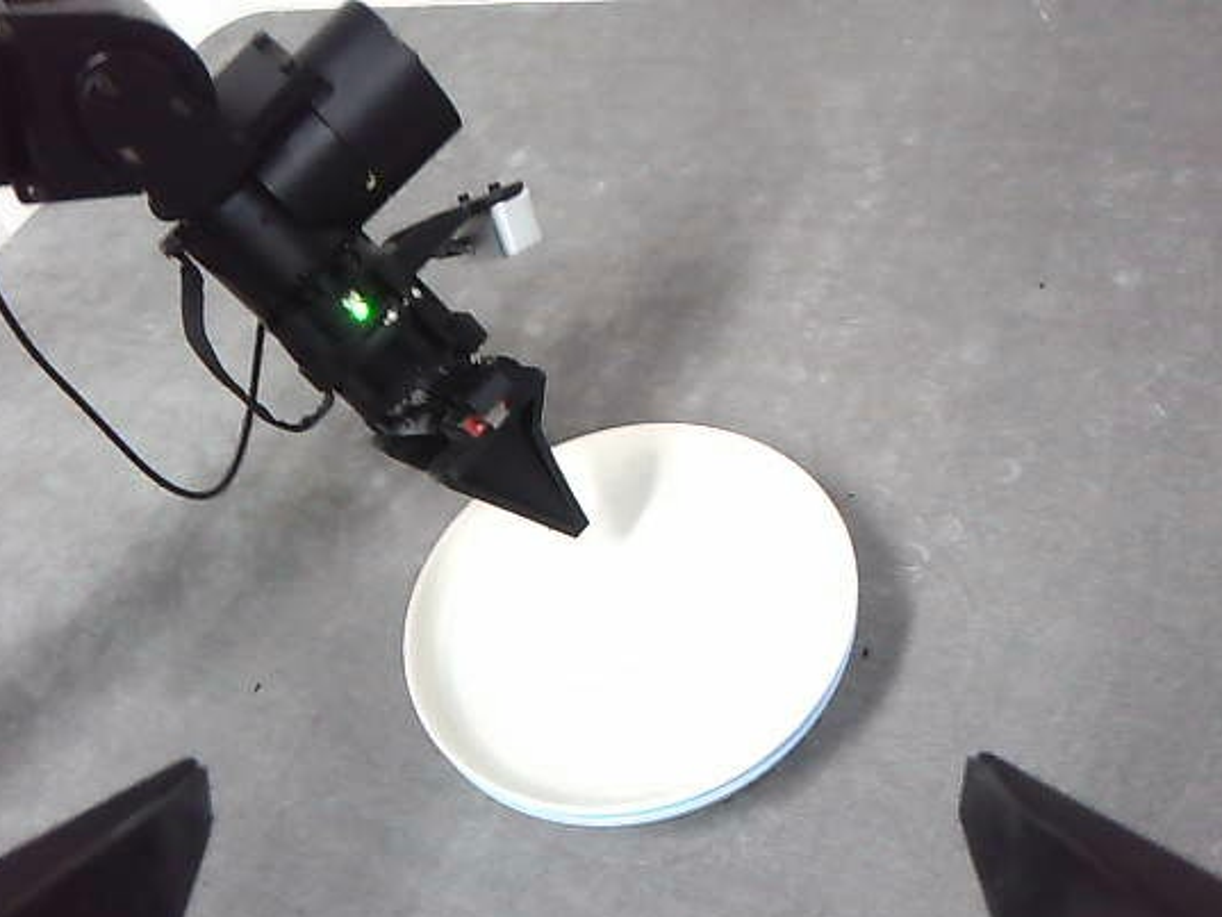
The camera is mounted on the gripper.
(1) How wide is the blue plate at pixel (x=799, y=727) from the gripper's point of view in m? Leave out the unit.
Solution: 0.201
(2) Please compare the desk at pixel (x=1025, y=276) and the blue plate at pixel (x=799, y=727) and say which is nearer to the camera.
Solution: blue plate
(3) Find the distance between the desk at pixel (x=1025, y=276) and the blue plate at pixel (x=799, y=727). Use m. Leave out the unit.
Solution: 0.301
